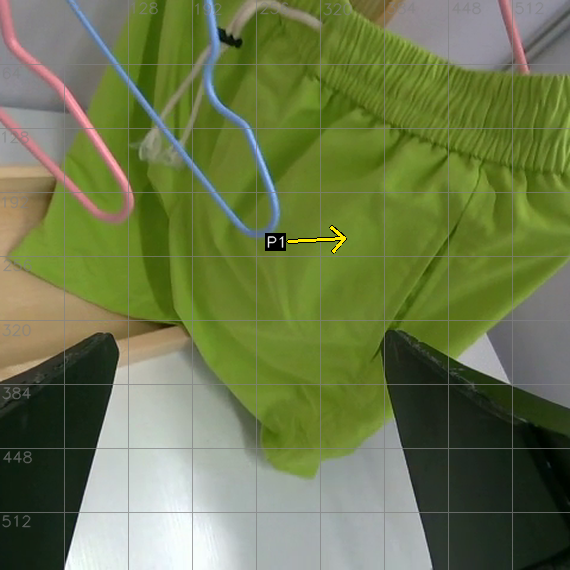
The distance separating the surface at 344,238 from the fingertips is 7.3 inches.
